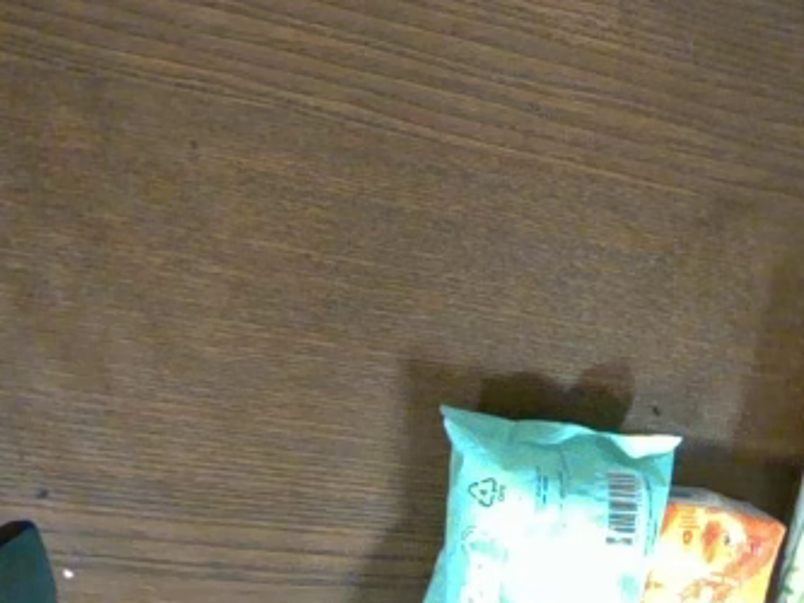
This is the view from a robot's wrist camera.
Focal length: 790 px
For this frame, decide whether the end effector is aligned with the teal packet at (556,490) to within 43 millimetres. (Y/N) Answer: N
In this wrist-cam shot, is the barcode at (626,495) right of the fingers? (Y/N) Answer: Y
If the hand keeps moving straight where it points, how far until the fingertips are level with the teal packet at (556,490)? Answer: 126 millimetres
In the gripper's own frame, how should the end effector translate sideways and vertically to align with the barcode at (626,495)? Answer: right: 59 millimetres, down: 102 millimetres
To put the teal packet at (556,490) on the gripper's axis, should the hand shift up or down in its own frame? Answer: down
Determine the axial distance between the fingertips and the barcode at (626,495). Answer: 128 millimetres
